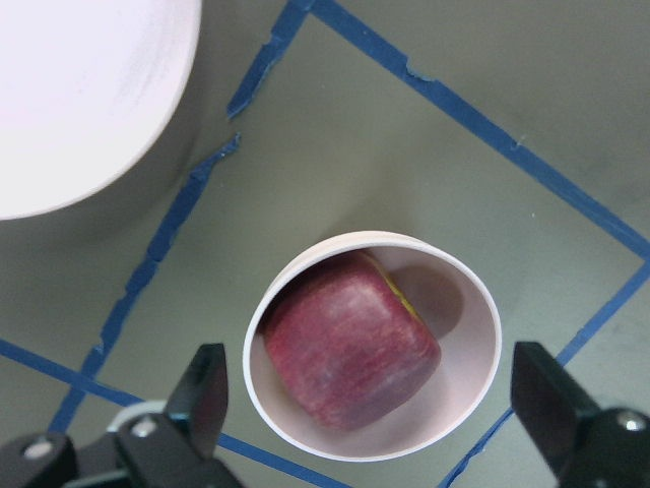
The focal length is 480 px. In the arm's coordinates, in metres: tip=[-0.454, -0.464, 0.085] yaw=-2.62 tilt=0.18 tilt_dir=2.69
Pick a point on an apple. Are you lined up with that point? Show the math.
Apple: at (350, 348)
Where the gripper would land: (349, 289)
Error right in the image ~ 0.000 m
Error up in the image ~ -0.023 m
Image right, in the arm's axes = (cos(yaw), sin(yaw)) = (cos(-2.62), sin(-2.62)) = (-0.867, -0.498)
Image up, in the arm's axes = (-sin(yaw), cos(yaw)) = (0.498, -0.867)
Move = error right * image right + error up * image up = 0.000 * (-0.867, -0.498) + (-0.023) * (0.498, -0.867) = (-0.011, 0.020) m
Goal = tip + move = (-0.454, -0.464) + (-0.011, 0.020) = (-0.465, -0.444) m
Length of the move = sqrt((-0.011)**2 + 0.020**2) = 0.023 m
Lined up (within 0.02 m)? 0.023 >= 0.02, so no
